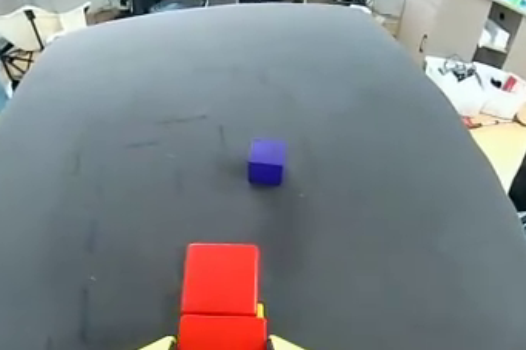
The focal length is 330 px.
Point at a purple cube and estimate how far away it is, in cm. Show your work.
Pixel: (269, 153)
Edge pixels: (265, 183), (269, 139)
Span in pixels = √((269 − 265)² + (183 − 139)²) = 44 px
Actual span ≈ 4.1 cm
Depth = focal length × actual span / span in pixels = 330 × 4.1 / 44 = 30.7 cm
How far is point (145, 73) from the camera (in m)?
0.427
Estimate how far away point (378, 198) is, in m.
0.290
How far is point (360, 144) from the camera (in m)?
0.330
